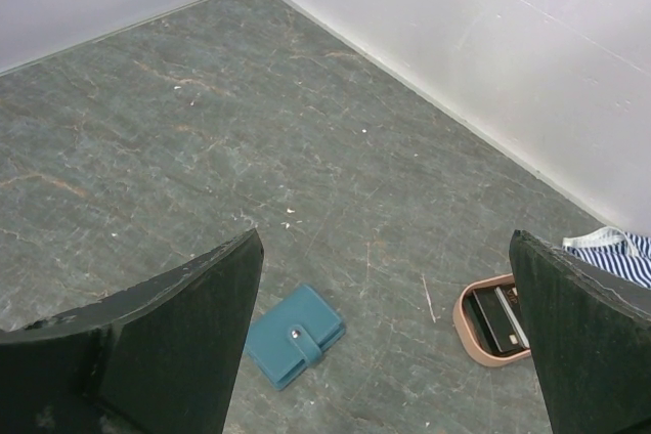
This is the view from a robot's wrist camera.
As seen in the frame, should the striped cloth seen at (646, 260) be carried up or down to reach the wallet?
Down
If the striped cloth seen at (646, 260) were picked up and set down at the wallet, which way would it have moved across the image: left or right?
Left
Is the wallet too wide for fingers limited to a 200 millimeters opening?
Nope
